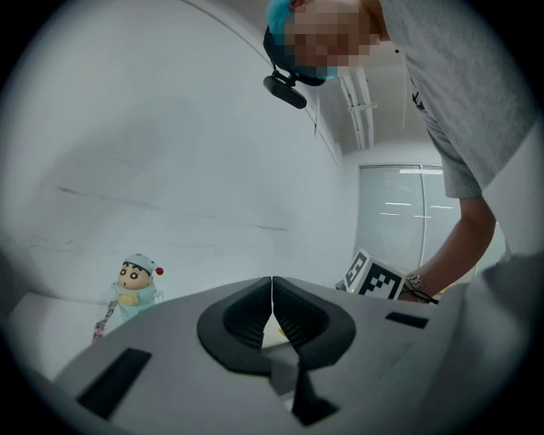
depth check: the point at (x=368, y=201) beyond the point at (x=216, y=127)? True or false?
True
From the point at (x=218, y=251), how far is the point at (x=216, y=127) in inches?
Just about 19.2 in.
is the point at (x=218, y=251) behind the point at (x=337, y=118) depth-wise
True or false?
False
